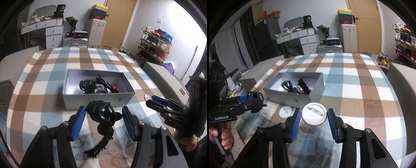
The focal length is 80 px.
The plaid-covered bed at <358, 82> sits 258 mm from the camera.
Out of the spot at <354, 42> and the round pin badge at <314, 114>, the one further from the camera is the spot at <354, 42>.
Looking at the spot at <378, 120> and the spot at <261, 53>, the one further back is the spot at <261, 53>.
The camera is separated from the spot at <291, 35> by 1375 mm.
